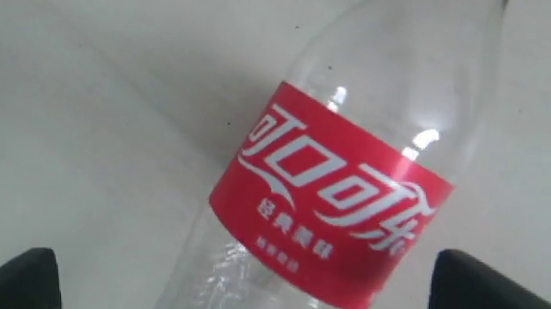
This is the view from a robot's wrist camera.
<question>Needed: the hand-frame displacement taking the fingertips to the red label located at [325, 203]. Tell me briefly.</question>
<answer>Approximately 0.8 inches right, 0.7 inches up and 0.5 inches forward.</answer>
<question>Can you confirm the bottle located at [361, 144] lies to the right of the end effector? True or false?</question>
<answer>true</answer>
<question>Work out whether, in its camera frame, the gripper shifts up or down to point straight at the bottle located at [361, 144]. Answer in a sentence.</question>
<answer>Go up.</answer>
<question>Say the depth of the bottle located at [361, 144]. Answer in a sentence.</question>
<answer>The camera is 4.9 inches from the bottle located at [361, 144].</answer>
